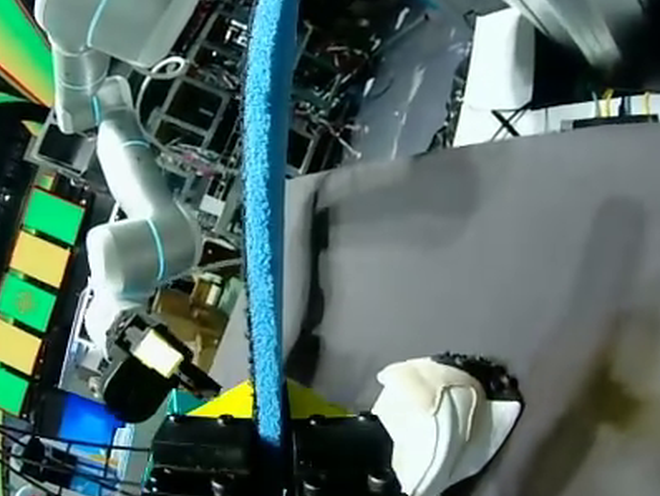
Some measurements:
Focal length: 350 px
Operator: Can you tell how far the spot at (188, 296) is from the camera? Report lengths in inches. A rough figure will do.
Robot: 152 in from the camera.
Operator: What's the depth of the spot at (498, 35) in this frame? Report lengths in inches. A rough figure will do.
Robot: 28 in or so.
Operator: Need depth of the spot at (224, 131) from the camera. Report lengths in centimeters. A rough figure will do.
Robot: It's roughly 232 cm from the lens.
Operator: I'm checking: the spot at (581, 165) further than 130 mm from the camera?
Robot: yes
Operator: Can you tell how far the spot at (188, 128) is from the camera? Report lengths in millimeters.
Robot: About 2146 mm.
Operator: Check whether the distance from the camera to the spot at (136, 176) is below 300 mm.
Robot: no
